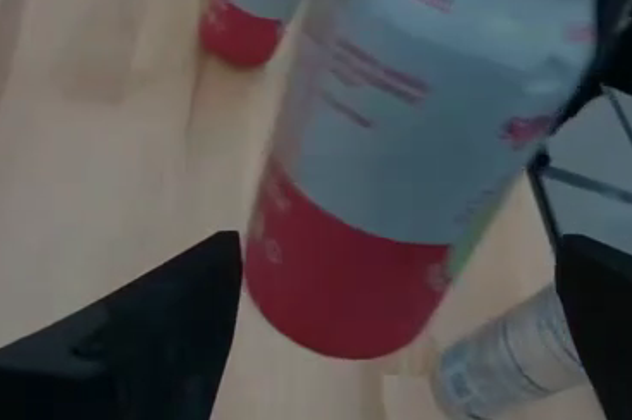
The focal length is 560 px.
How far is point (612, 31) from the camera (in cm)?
13.6
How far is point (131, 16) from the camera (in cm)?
43.9
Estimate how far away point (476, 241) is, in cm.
14.4
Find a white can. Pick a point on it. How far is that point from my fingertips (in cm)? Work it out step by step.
Where the fingertips would meet: pixel (411, 264), depth ≈ 11.0 cm
White can: pixel (512, 365), depth ≈ 31.4 cm
Ahead = object depth - fingertip depth = 31.4 - 11.0 = 20.4 cm
Right of the fingertips ≈ 7.6 cm
Down from the fingertips ≈ 9.3 cm
Total distance = sqrt(ahead^2 + right^2 + down^2) = sqrt(20.4^2 + 7.6^2 + 9.3^2) = 23.7 cm
